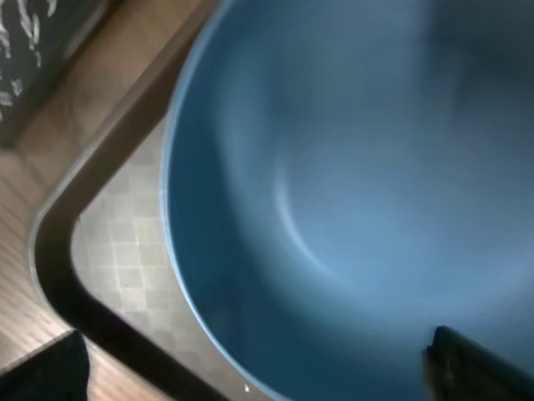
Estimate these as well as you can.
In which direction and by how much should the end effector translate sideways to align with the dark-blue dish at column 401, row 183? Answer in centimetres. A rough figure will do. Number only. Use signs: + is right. 7
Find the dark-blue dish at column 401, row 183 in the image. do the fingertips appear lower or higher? lower
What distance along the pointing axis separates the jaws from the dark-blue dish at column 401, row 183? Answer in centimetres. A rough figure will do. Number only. 10
